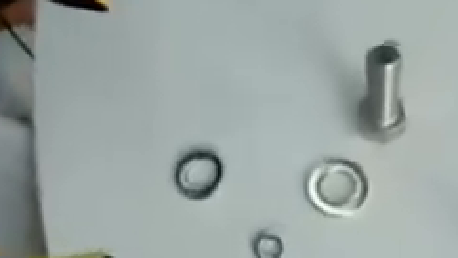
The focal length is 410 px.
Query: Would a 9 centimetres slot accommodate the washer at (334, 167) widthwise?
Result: Yes
